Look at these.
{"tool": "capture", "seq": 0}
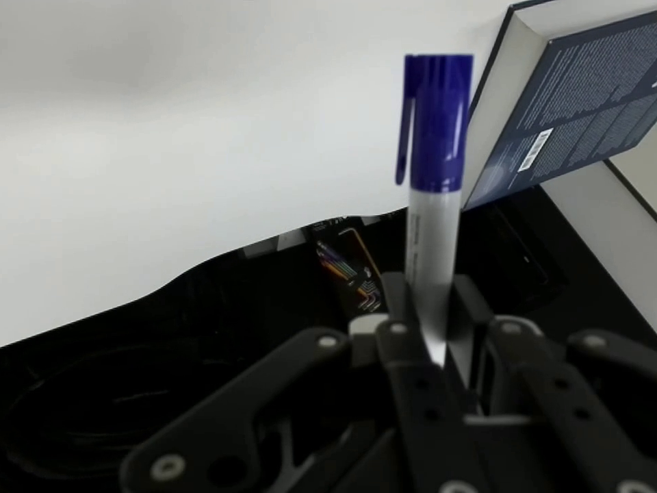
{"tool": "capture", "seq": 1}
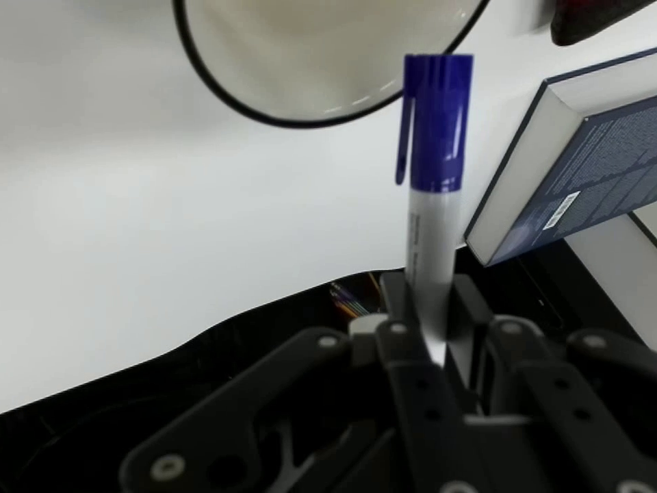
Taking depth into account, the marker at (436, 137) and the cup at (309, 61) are 6 cm apart.
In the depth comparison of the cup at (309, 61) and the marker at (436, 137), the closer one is the marker.
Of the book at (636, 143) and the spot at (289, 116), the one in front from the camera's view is the spot at (289, 116).
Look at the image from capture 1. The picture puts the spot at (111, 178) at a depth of 26 cm.
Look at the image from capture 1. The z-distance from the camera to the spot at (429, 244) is 15 cm.
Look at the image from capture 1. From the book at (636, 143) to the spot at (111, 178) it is 40 cm.
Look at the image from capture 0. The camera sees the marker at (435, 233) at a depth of 15 cm.
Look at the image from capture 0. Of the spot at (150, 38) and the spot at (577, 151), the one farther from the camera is the spot at (577, 151).
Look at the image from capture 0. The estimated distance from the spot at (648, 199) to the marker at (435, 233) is 120 cm.
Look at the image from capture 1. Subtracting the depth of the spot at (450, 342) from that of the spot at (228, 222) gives 18 cm.
